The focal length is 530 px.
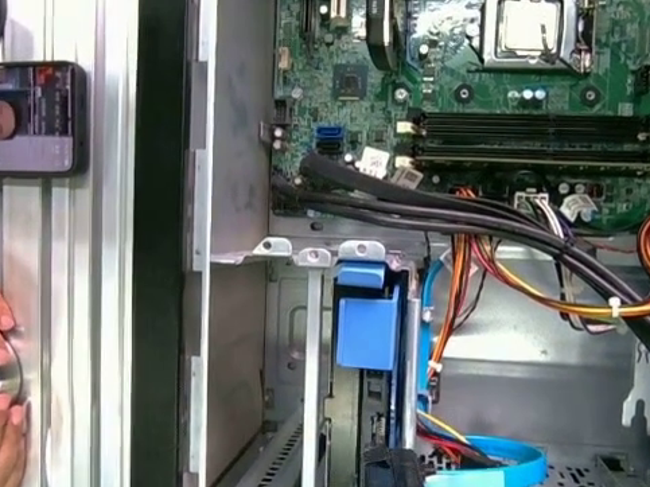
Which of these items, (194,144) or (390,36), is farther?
(390,36)

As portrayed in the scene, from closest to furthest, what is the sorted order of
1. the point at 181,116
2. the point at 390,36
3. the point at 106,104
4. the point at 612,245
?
the point at 181,116 < the point at 390,36 < the point at 612,245 < the point at 106,104

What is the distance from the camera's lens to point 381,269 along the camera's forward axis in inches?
7.69

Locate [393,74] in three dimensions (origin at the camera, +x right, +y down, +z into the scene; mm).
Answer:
(43, -105, 331)

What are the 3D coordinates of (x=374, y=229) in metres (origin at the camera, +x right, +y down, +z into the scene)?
(0.032, -0.009, 0.343)

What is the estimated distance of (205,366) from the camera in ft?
0.655

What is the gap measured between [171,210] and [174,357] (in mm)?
53

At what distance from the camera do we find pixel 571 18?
308 millimetres

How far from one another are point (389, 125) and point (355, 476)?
21.2cm

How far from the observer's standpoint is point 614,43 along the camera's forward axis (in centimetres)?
30.8

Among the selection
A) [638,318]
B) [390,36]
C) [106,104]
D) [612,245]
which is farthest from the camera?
[106,104]

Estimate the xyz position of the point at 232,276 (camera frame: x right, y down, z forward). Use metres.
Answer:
(-0.051, 0.018, 0.297)

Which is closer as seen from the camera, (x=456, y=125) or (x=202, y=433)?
(x=202, y=433)

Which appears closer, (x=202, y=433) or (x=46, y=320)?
(x=202, y=433)

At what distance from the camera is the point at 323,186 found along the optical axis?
0.332 metres

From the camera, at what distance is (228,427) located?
0.284 meters

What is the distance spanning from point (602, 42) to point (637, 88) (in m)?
0.035

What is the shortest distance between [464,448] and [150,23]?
0.212m

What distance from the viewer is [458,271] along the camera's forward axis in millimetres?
272

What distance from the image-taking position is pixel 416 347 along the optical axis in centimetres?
20.7

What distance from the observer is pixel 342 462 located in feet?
0.668

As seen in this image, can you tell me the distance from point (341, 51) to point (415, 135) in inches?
2.85

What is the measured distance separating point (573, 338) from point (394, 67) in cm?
20.3
